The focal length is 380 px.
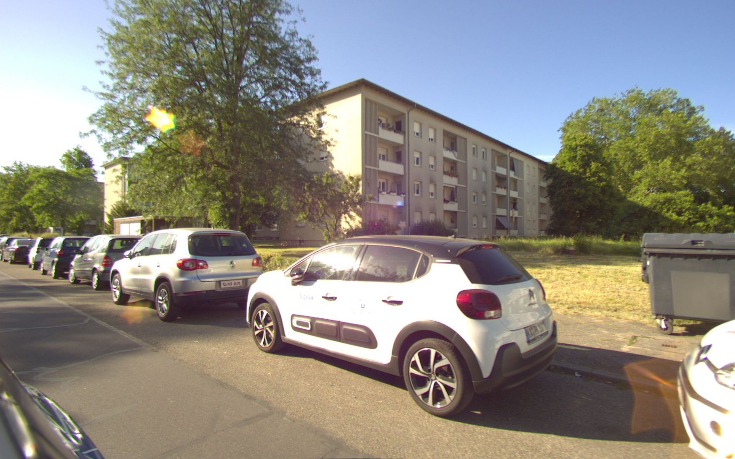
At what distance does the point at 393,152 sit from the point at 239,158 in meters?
18.5

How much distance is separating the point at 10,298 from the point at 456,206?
1501 inches

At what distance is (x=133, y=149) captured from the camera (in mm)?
19567

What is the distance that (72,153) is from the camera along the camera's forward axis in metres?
75.5

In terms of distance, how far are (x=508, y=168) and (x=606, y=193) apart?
50.6 ft

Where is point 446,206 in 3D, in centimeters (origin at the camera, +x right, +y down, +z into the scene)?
(895, -225, 4035)

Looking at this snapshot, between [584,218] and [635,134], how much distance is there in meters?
21.7

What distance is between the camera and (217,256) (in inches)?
264

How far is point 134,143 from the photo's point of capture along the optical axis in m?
19.0

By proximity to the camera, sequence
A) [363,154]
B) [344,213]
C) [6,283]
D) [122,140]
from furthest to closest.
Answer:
[363,154]
[344,213]
[122,140]
[6,283]

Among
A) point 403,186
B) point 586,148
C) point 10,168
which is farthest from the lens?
point 10,168

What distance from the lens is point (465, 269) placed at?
10.5ft

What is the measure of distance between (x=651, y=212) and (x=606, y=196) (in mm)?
10525

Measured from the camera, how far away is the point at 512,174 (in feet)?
178

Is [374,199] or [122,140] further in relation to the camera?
[374,199]

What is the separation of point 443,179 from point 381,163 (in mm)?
10370

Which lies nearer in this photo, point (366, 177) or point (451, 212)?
point (366, 177)

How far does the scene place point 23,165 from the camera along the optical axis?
77550mm

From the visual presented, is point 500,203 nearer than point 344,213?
No

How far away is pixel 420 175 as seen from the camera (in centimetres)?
3641

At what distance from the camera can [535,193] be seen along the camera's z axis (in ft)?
201

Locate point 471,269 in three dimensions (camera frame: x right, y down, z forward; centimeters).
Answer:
(92, 34, 321)

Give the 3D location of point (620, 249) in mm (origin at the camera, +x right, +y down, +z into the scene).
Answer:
(13252, 1080, 19582)
